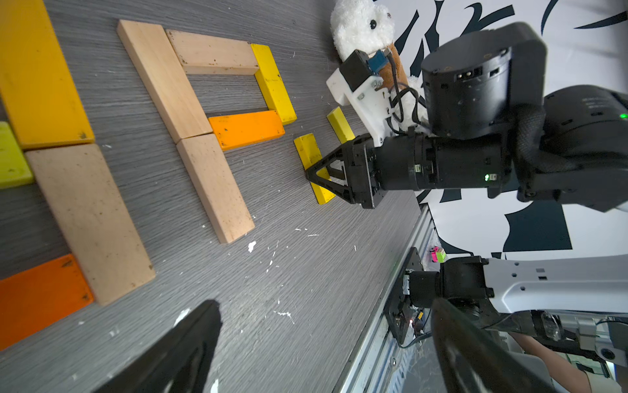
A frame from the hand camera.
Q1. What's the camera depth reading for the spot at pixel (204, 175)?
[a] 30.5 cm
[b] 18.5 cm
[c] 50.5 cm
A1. [b] 18.5 cm

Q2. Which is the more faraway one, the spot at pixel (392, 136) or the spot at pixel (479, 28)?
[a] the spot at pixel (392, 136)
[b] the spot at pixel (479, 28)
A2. [b] the spot at pixel (479, 28)

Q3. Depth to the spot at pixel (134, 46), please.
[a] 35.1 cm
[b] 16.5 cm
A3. [b] 16.5 cm

